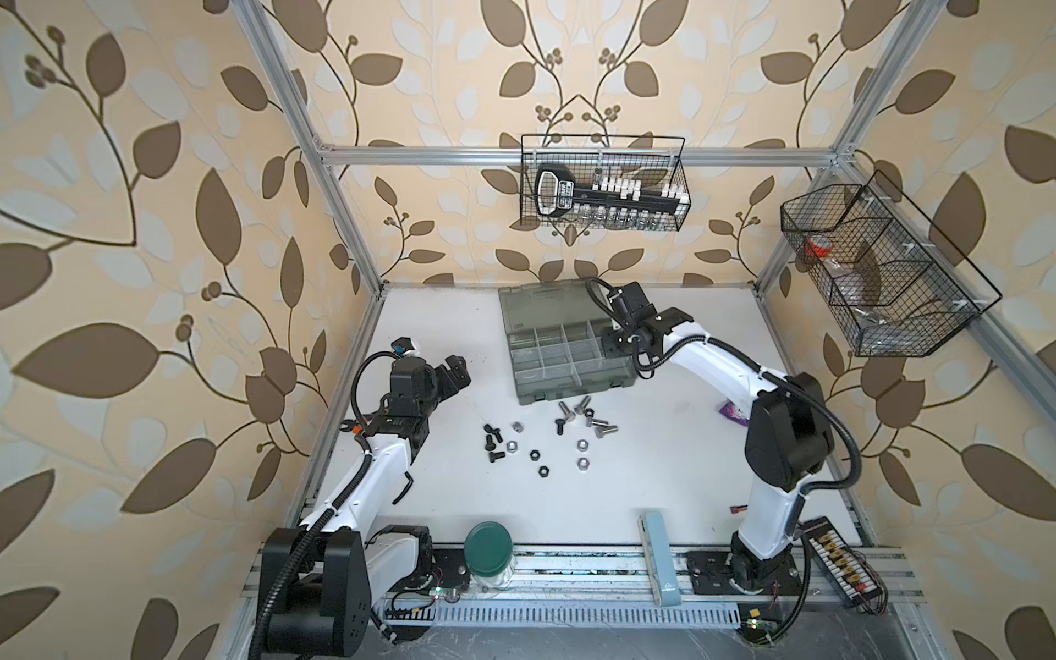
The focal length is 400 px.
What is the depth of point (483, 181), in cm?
100.2
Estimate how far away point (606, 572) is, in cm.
76.4
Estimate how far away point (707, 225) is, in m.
1.10
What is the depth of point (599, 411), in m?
0.96
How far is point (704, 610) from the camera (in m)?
0.72
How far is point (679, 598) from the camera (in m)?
0.70
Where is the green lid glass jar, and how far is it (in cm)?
(488, 548), 68.6 cm
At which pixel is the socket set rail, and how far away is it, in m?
(603, 202), 0.858 m
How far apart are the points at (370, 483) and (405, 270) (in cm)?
83.4
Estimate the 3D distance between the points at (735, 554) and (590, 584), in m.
0.26
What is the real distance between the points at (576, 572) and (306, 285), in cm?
83.6
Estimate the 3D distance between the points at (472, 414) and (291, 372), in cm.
40.6
